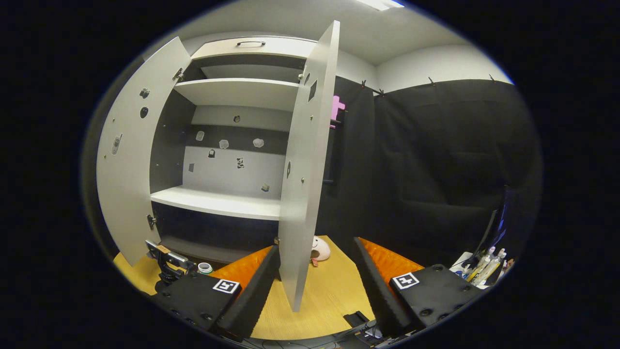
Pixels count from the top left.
what depth is the surface at 362,77 at
About 188cm
Can you measure the surface at 382,234 to the surface at 295,240?
About 99cm
Now determine: the surface at 442,176 or the surface at 295,240, which is farther from the camera?
The surface at 442,176
I'd like the distance from the camera to the surface at 354,229.
About 112cm
Check whether the surface at 382,234 lies at a greater depth than the surface at 310,156.
Yes
distance from camera to the surface at 294,232?
About 25cm
Estimate the distance that separates the surface at 294,232 and the surface at 354,229.
About 101cm
how far is the surface at 442,176 from the surface at 362,77 in real life
About 218cm
